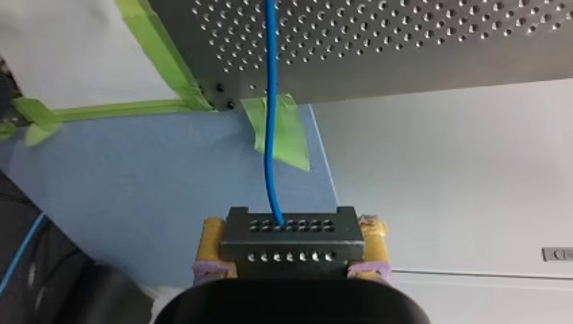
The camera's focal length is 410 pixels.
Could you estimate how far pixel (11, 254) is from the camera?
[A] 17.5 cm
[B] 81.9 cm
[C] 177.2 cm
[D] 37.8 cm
[B]
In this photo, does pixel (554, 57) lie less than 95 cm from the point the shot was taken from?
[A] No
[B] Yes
[B]
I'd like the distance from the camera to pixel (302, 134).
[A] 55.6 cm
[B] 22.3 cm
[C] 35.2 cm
[A]
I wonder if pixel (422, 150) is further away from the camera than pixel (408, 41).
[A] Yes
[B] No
[A]
